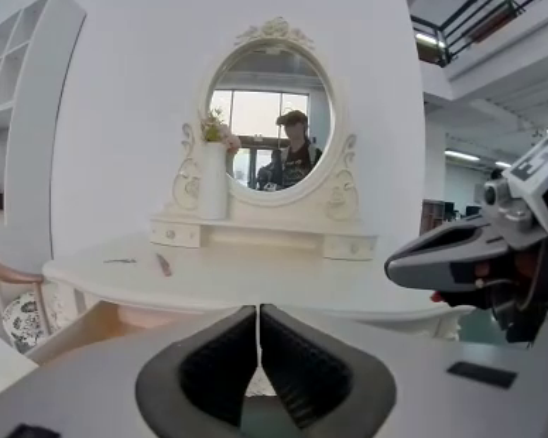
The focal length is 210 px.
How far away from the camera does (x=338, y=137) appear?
2.358 feet

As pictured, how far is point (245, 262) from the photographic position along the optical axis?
1.839ft

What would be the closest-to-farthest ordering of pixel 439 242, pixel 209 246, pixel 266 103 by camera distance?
pixel 439 242 → pixel 209 246 → pixel 266 103

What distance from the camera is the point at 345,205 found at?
0.747 m

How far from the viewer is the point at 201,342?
0.071m

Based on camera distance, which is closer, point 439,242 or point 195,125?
point 439,242

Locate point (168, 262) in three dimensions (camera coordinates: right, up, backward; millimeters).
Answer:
(-260, -110, -489)

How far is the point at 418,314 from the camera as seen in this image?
35.6 centimetres

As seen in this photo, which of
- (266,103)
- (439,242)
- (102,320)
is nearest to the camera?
(439,242)

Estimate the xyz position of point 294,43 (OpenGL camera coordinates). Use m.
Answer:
(0.086, 0.652, -0.649)

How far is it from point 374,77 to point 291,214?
0.644 m

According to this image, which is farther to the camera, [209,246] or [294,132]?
[294,132]

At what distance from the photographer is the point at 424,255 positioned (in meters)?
0.154

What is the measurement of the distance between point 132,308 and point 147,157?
1.844ft

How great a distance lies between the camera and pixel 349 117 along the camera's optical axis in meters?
0.725

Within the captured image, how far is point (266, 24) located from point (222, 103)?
36.4cm

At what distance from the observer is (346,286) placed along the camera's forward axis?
0.462m

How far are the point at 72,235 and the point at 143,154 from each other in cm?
54.1

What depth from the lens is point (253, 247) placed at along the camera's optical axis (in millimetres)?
687

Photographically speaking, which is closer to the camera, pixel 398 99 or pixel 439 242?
pixel 439 242

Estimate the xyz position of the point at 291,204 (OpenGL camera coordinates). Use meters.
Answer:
(0.062, 0.052, -0.737)

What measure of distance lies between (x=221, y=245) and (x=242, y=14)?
91.2 centimetres

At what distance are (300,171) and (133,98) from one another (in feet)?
2.417
